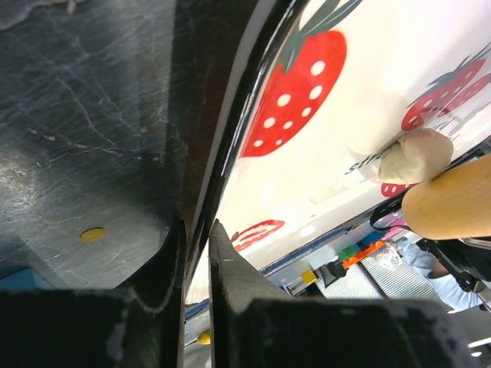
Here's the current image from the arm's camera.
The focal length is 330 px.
the wooden roller at <465, 205> sideways correction (cm; positive means left) = -13.8
TCP advance needed to reach the wooden roller at <465, 205> (cm) = 1.9
